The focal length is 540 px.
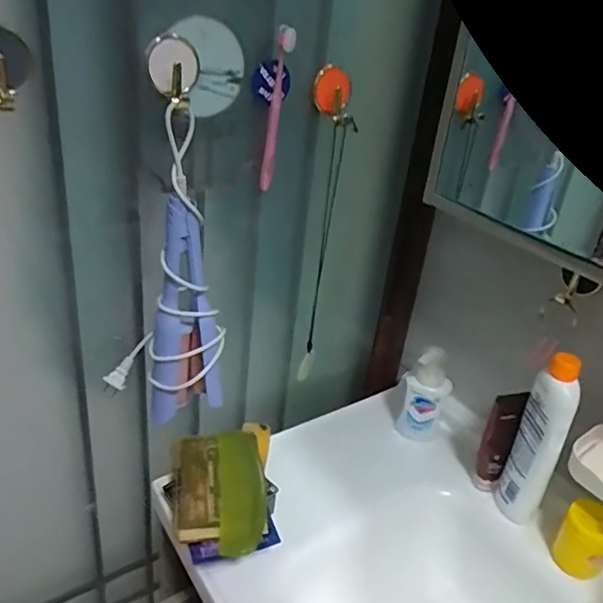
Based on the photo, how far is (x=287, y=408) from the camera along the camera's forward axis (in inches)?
35.76

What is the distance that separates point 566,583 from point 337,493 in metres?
0.311

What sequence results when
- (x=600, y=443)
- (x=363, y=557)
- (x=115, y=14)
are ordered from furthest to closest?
1. (x=363, y=557)
2. (x=600, y=443)
3. (x=115, y=14)

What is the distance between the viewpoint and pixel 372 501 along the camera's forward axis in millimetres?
785

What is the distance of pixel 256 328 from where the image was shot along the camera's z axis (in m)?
0.808

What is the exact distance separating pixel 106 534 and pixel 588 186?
1.067m

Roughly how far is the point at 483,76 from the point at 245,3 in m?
0.367

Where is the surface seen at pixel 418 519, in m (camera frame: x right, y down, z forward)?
(0.166, 0.310, 0.777)

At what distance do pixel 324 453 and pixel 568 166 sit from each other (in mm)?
686

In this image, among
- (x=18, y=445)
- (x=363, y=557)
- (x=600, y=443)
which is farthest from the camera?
(x=18, y=445)

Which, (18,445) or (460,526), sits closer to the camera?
(460,526)

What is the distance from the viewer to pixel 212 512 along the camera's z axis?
0.648 metres

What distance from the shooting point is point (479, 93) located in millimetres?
794

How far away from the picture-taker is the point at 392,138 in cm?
78.2

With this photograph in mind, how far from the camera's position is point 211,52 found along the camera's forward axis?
1.854 ft

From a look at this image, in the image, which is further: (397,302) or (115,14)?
(397,302)

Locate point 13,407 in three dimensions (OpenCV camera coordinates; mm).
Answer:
(-429, 157, 811)

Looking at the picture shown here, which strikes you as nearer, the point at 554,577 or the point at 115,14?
the point at 115,14

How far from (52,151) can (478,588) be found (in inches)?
29.59

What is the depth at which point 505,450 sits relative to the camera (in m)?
0.770

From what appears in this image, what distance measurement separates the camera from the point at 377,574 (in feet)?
2.404

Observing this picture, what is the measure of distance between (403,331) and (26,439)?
64.9cm

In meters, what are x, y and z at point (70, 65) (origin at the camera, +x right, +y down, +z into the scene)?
(-0.229, -0.234, 0.542)
